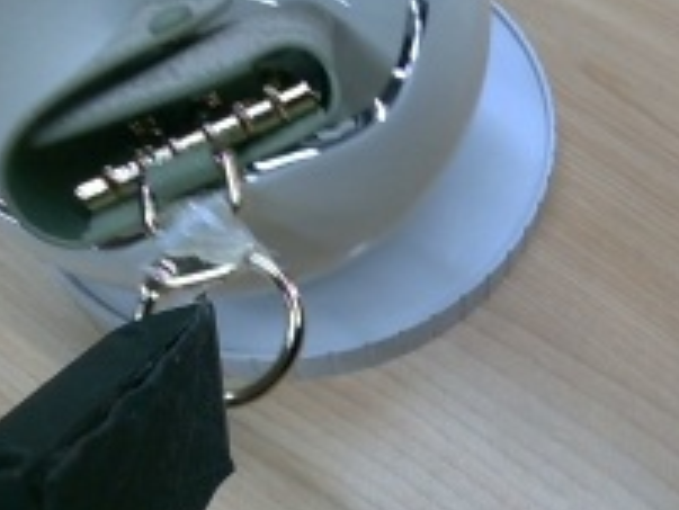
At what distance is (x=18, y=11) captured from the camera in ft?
0.706

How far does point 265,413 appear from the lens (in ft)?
0.685

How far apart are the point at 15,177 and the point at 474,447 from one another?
0.126 metres

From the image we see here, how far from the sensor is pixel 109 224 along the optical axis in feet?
0.485

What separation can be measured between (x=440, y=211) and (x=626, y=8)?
0.126 meters

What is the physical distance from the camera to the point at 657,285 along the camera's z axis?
0.215 meters

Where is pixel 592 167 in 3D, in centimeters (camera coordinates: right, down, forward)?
(8.5, -3.0, 23.8)

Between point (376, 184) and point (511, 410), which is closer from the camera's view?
point (376, 184)

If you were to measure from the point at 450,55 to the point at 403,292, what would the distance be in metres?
0.079

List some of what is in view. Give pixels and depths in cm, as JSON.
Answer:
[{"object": "pale key case", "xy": [173, 86], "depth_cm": 14.3}]

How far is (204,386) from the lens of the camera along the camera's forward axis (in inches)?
3.47

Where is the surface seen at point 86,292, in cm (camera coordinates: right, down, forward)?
(-6.7, 1.1, 21.6)

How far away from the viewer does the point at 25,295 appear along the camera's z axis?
0.235m

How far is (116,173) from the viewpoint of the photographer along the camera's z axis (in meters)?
0.142

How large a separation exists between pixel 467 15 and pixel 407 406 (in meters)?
0.107

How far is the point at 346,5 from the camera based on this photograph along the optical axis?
21.5 cm

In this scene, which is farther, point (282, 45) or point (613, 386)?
point (613, 386)

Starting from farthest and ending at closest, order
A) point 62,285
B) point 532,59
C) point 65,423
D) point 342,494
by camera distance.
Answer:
point 532,59 → point 62,285 → point 342,494 → point 65,423
